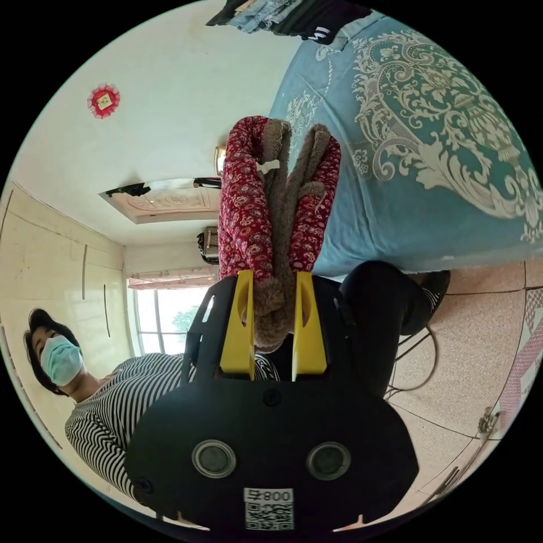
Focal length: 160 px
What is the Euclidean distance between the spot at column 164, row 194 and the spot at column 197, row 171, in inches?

33.7

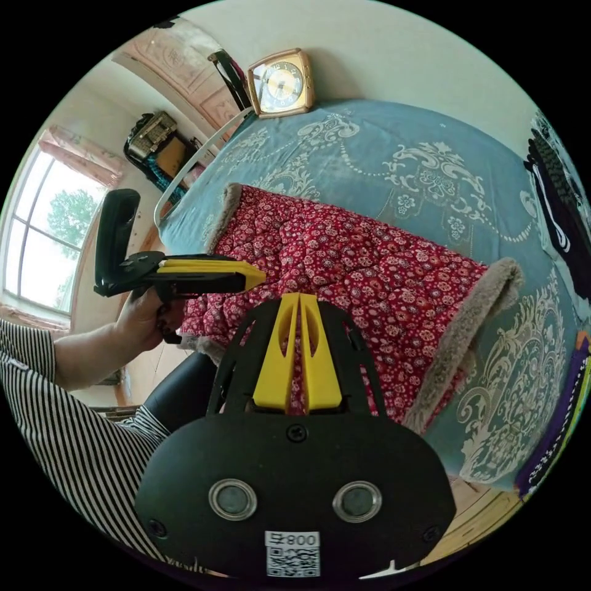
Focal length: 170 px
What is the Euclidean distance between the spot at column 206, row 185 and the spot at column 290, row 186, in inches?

21.6

